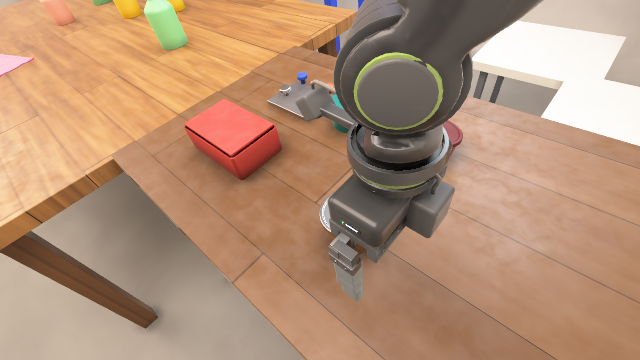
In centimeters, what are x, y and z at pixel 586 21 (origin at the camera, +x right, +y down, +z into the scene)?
(156.3, -93.0, 175.7)

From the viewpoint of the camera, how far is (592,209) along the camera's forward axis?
0.513 m

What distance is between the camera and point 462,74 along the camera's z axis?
0.445 ft

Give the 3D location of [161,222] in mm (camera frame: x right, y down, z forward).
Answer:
(-844, 226, 1594)

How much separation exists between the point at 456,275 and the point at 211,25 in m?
1.397

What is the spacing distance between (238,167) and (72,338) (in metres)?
1.250

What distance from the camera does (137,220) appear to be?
1.625 metres

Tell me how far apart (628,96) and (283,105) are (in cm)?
122.8

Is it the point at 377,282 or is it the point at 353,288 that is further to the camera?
the point at 377,282

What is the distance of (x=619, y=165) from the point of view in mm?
565

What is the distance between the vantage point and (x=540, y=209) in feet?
1.723

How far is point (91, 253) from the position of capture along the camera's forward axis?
151.8 centimetres

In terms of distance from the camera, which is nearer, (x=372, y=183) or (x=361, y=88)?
(x=361, y=88)

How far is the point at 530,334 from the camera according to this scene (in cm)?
40.3

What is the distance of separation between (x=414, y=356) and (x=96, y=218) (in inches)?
73.76

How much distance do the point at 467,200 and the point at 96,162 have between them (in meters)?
0.887

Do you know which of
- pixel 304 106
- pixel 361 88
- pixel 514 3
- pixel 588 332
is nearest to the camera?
pixel 514 3

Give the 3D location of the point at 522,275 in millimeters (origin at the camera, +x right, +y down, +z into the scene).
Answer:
(308, 145, 455)

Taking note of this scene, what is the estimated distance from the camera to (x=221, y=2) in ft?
5.059

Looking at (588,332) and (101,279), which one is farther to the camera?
(101,279)

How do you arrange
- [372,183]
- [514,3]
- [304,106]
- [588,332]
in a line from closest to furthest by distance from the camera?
[514,3]
[372,183]
[304,106]
[588,332]

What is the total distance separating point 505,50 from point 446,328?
1.418m

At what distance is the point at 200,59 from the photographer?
1115mm
